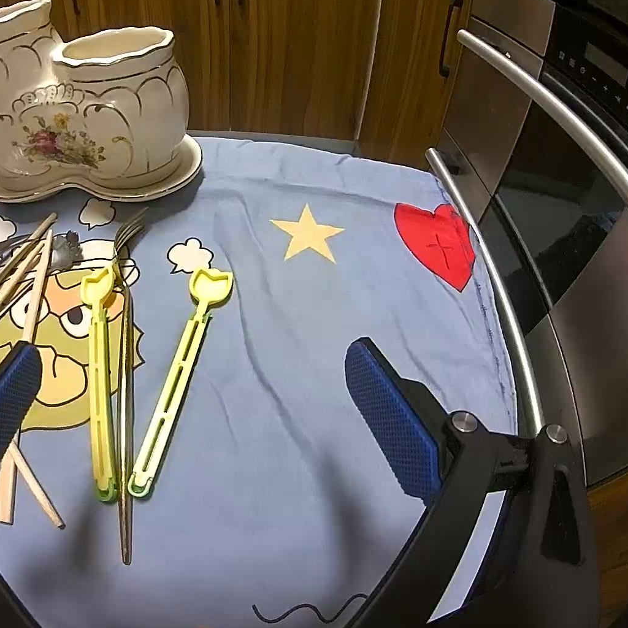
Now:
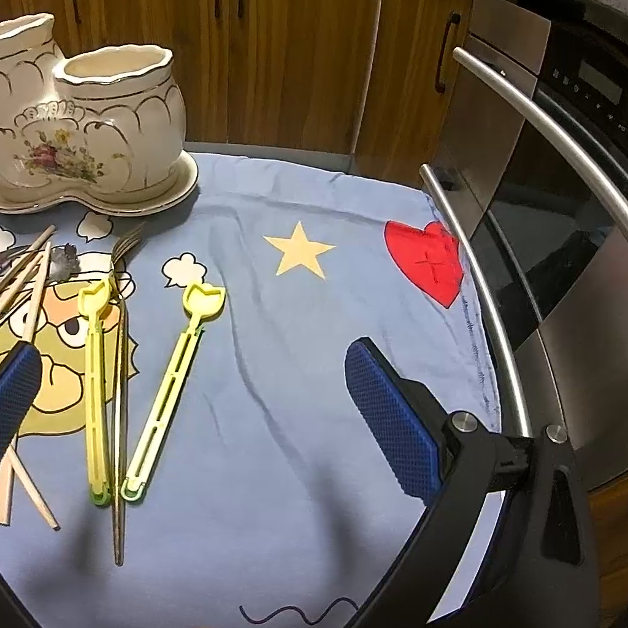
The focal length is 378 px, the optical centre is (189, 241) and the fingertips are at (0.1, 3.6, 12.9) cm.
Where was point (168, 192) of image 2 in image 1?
[172, 176]
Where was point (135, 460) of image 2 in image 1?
[142, 454]
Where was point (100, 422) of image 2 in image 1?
[105, 414]
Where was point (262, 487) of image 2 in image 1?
[273, 482]
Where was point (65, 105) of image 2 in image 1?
[64, 88]
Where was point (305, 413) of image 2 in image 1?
[316, 404]
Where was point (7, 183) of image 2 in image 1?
[6, 172]
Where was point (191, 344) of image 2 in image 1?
[198, 332]
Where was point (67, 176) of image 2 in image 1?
[67, 163]
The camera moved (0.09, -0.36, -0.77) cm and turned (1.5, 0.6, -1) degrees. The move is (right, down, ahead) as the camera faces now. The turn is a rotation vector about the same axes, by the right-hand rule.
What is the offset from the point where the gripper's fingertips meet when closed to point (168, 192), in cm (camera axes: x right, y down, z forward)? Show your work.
In image 1: (172, 176)
Lens distortion: small
Without the rotation = (172, 176) rotated by (-1.5, -0.6, 1) degrees = (169, 186)
Parallax in y = 186 - 192 = -6 px, too small to triangulate
Depth by eye: about 27.9 cm
Right of the camera = (x - centre x) * depth / focal length = (168 - 189) * 27.9 / 378 = -1.6 cm
Down from the camera = (y - centre y) * depth / focal length = (192 - 241) * 27.9 / 378 = -3.6 cm
From the fingertips = (right, down, depth) - fingertips = (-1.6, -3.6, 27.9) - (0.1, 3.6, 12.9) = (-1.7, -7.2, 15.0) cm
Would closing now pinch that exact spot? no
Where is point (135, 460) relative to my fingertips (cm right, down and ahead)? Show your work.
In image 1: (142, 454)
Lens distortion: too large to triangulate
Depth by eye: about 15.5 cm
Right of the camera: about -2.5 cm
Down from the camera: about 10.3 cm
From the fingertips = (right, down, depth) - fingertips = (-2.5, 10.3, 15.5) - (0.1, 3.6, 12.9) = (-2.6, 6.7, 2.6) cm
Would closing now pinch that exact spot? no
